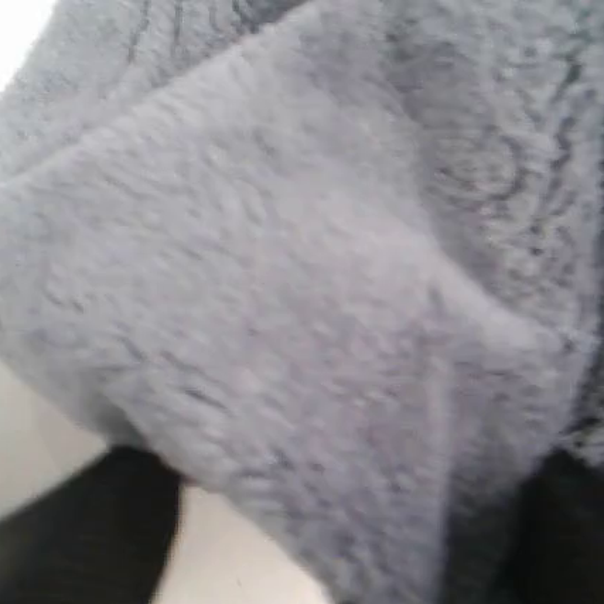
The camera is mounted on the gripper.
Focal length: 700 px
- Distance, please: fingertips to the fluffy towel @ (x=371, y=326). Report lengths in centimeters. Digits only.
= 4.0
